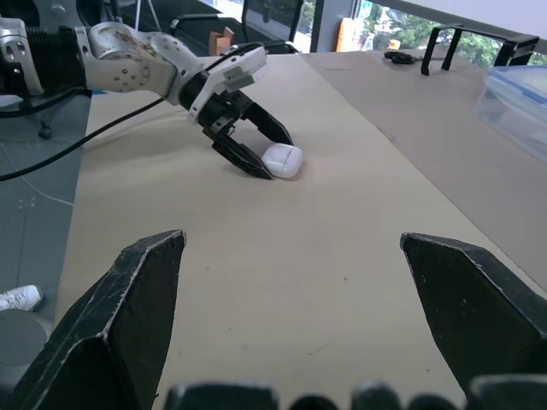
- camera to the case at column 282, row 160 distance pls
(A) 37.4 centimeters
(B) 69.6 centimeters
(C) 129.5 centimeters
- (A) 37.4 centimeters
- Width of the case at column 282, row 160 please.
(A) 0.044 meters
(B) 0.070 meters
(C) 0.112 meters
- (A) 0.044 meters
